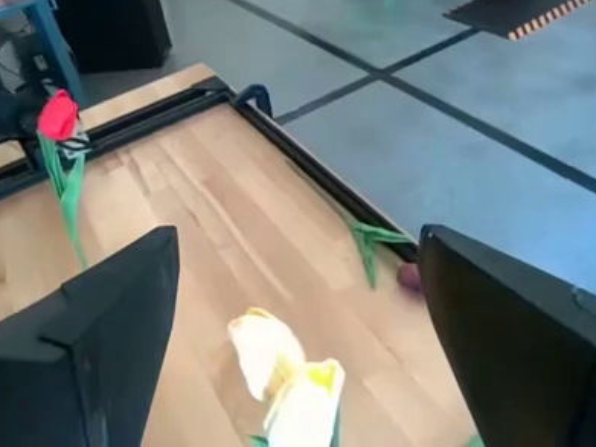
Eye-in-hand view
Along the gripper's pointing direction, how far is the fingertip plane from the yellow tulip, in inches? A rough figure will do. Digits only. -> 3
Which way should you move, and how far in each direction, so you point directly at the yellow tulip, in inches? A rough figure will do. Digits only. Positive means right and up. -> +1, -5
